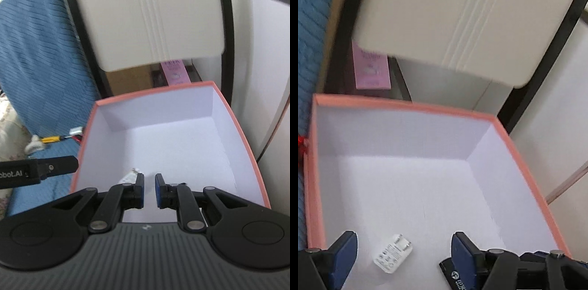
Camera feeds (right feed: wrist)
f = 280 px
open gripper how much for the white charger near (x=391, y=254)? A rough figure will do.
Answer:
Around 3cm, I'd say.
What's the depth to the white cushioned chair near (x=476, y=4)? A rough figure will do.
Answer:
About 31cm.
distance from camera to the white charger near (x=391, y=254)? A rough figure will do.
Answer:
Close to 31cm.
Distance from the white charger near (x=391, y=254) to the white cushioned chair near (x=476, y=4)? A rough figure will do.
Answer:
approx 33cm
